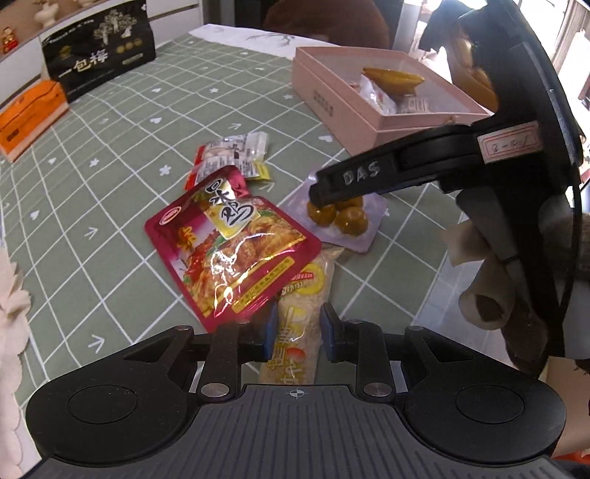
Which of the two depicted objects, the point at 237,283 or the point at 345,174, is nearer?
the point at 345,174

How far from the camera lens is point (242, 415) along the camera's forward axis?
52mm

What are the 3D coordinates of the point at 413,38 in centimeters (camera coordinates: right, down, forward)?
(97.5, -169.1, 165.0)

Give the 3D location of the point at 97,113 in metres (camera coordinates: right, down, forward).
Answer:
(-0.318, -0.210, 0.321)

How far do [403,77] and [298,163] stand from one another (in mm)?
203

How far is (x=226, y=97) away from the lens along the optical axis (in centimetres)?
33.6

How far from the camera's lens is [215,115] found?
0.311 m

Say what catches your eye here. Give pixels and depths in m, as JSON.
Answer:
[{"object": "green checked bench cloth", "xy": [122, 154], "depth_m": 0.266}, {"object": "small white-and-red crinkled wrapper", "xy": [231, 154], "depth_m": 0.248}, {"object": "long pale-yellow plastic snack pack", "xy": [301, 313], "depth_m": 0.149}]

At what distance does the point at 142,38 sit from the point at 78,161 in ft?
1.148

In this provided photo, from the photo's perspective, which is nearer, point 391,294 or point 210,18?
point 391,294

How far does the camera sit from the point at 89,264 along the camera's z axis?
19.3cm

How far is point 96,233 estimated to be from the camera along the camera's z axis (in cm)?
21.0

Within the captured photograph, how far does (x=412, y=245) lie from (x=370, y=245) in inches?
1.59

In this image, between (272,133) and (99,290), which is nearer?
(99,290)

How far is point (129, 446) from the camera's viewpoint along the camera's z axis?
0.036 m

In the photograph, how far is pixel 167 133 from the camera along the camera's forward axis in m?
0.287

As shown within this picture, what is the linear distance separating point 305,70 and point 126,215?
0.271 m

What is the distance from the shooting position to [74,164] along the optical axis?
0.257 m
